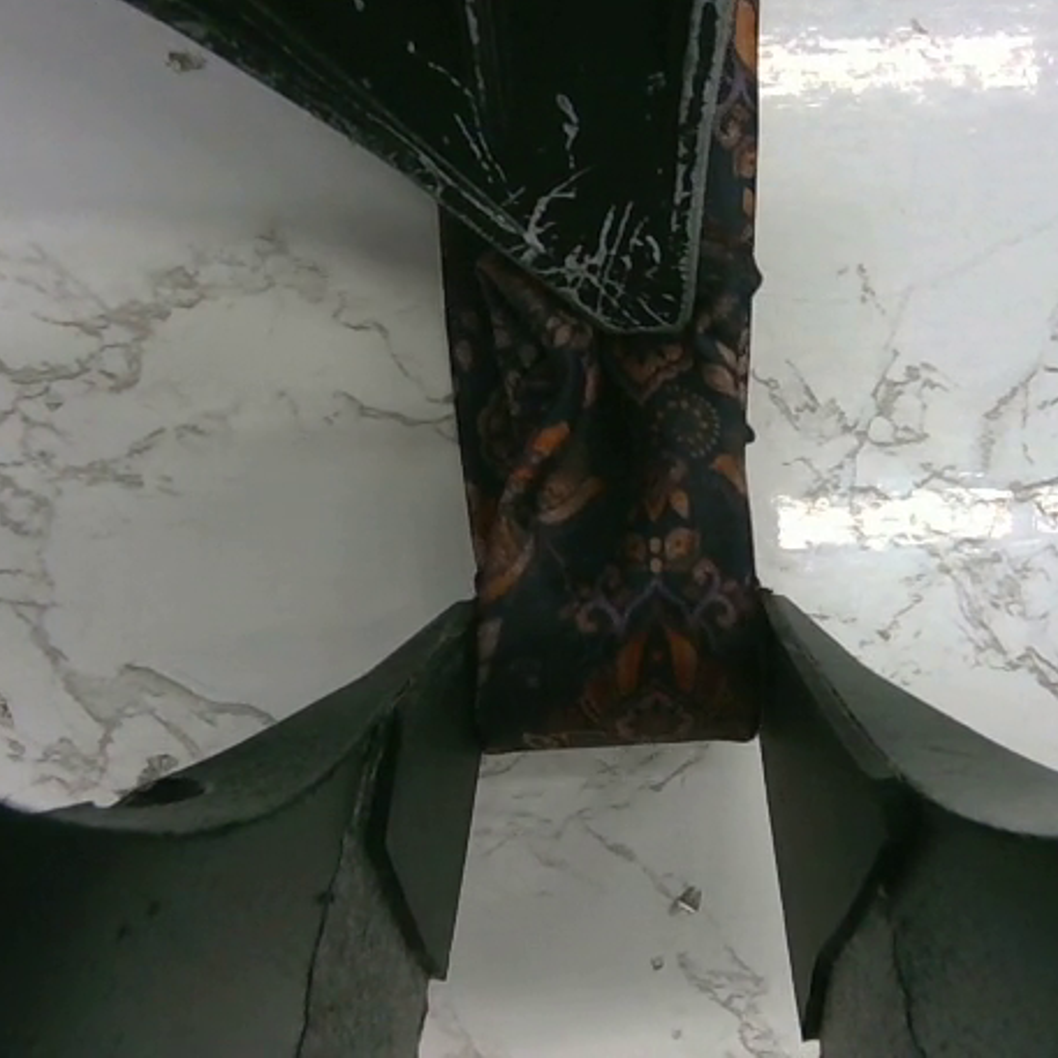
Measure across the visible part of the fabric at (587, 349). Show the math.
Physical size: about 4.3 cm
Edge pixels: (453, 351), (747, 348)
Size in pixels = sqrt((747 - 453)^2 + (351 - 348)^2) = 294 px
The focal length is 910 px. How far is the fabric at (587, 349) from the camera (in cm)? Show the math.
Distance from the camera = focal length * physical size / size in pixels = 910 * 4.3 / 294 = 13.3 cm
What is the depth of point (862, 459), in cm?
15.1
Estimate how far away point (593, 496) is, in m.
0.12
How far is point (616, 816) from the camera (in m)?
0.16
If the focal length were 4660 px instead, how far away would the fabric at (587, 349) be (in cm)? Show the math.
Distance from the camera = focal length * physical size / size in pixels = 4660 * 4.3 / 294 = 68.2 cm
